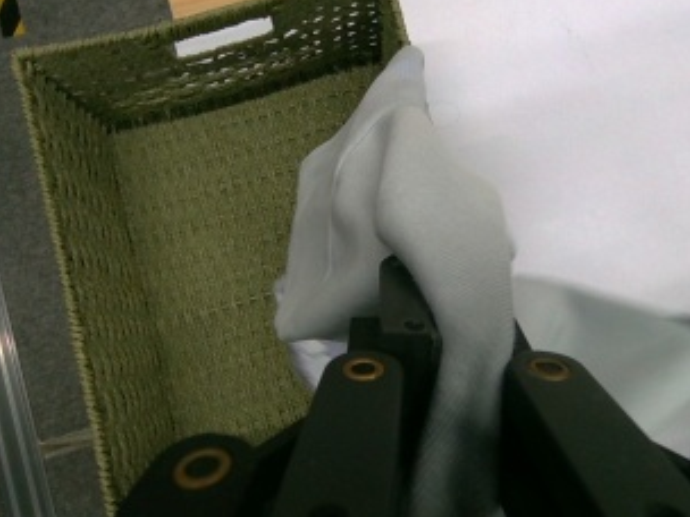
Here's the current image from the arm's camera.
At which pixel can you see any cloth, and how far away, in cm?
Answer: (441, 252), 8.7 centimeters
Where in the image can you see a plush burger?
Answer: not in frame
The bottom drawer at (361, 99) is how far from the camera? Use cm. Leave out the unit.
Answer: not in this picture
Please report the distance between the lens and point (409, 132). Use cm. Leave out the unit.
Answer: 11.0
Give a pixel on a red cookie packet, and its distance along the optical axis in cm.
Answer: red cookie packet not found
From the camera's point of view, is the basket at (178, 252) more than 30 centimeters away?
Answer: yes
